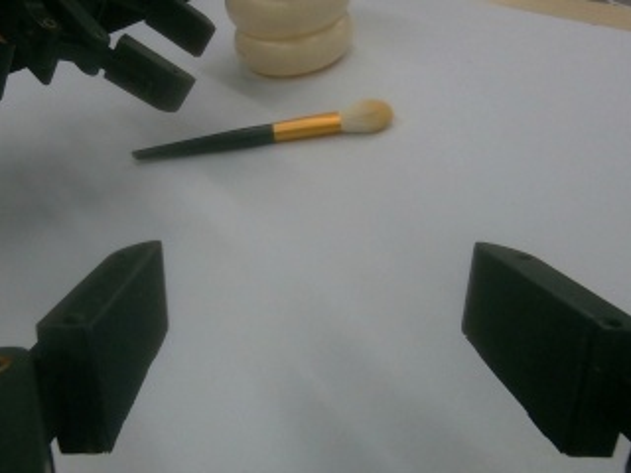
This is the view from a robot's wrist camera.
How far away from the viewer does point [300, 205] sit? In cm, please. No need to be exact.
25

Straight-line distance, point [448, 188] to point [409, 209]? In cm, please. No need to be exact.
3

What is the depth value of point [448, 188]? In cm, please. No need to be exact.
25

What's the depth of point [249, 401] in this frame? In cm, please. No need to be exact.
18

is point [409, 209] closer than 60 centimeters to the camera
Yes.

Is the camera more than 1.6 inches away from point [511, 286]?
Yes.

